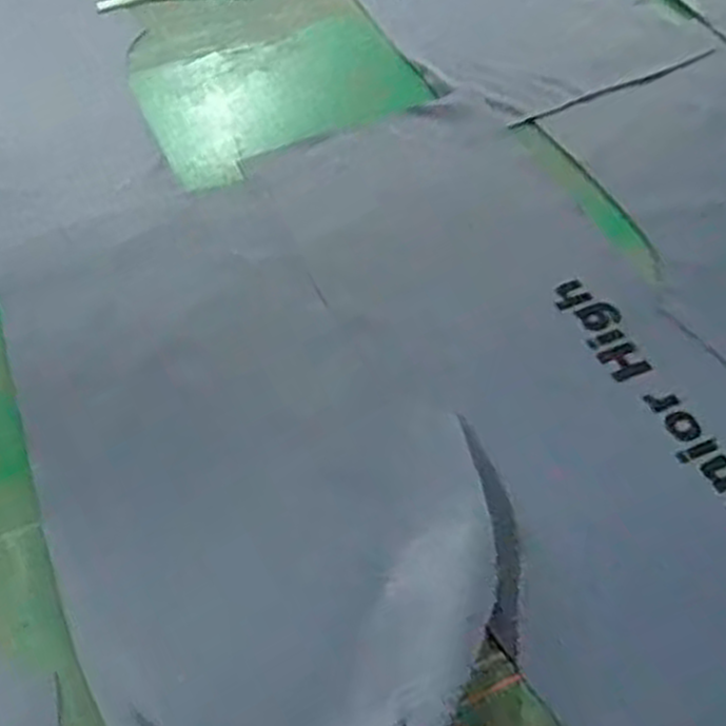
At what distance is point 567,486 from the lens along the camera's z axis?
71.5 cm

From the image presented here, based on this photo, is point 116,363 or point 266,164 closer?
point 116,363

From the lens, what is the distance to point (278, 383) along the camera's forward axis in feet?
2.443

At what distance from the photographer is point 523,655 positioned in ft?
2.079

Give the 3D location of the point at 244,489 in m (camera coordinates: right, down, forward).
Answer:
(-0.099, 0.102, 0.701)

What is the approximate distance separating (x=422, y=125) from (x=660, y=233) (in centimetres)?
26.0

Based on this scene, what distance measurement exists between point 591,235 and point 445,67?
0.980ft

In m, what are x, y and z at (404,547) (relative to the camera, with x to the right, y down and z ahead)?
(0.027, 0.137, 0.675)

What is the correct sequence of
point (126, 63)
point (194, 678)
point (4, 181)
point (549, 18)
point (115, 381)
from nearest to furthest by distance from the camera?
point (194, 678), point (115, 381), point (4, 181), point (126, 63), point (549, 18)

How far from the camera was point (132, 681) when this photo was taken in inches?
23.09

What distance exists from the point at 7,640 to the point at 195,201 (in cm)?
44.8

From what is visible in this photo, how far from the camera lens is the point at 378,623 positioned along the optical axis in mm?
642

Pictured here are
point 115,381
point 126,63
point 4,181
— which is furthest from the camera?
point 126,63

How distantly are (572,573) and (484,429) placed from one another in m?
0.125

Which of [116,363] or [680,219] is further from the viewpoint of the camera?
[680,219]

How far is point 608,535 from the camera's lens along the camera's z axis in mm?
696

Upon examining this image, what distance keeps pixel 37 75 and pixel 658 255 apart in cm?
70.8

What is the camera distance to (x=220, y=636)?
628 millimetres

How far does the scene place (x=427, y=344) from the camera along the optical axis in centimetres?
76.6

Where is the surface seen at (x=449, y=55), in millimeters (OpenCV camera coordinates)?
(104, -376, 1017)

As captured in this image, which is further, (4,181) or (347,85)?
(347,85)

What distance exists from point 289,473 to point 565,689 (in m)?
0.246

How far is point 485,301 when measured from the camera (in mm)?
801
